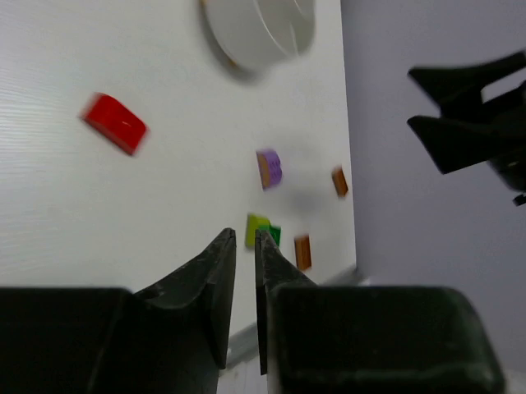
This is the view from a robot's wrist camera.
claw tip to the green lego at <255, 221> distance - 337 millimeters.
